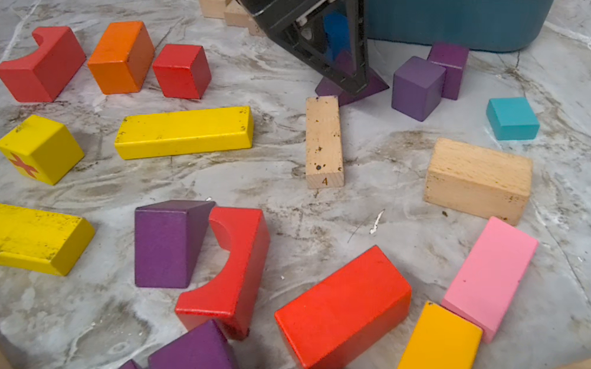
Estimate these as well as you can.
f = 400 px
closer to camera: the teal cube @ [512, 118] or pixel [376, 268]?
That would be pixel [376, 268].
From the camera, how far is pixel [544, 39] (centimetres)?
34.3 cm from the camera.
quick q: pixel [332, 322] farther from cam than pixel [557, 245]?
nope
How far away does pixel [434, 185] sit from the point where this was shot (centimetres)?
23.2 cm or so.
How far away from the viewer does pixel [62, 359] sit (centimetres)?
Somewhere near 22.0 cm.
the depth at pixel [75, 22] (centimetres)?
Roughly 44.3 cm from the viewpoint.
